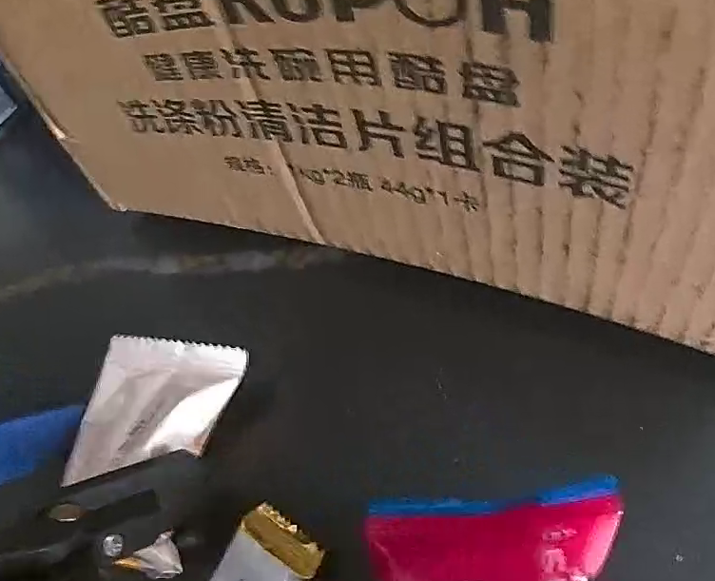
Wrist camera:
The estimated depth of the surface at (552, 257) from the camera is 12.9 centimeters.
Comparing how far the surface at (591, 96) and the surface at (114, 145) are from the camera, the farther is the surface at (114, 145).
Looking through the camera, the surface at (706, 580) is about 10.4 centimeters away.
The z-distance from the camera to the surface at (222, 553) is 14.1 centimeters.
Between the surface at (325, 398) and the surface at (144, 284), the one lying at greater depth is the surface at (144, 284).
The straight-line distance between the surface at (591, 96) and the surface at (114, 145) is 14.5 centimeters.
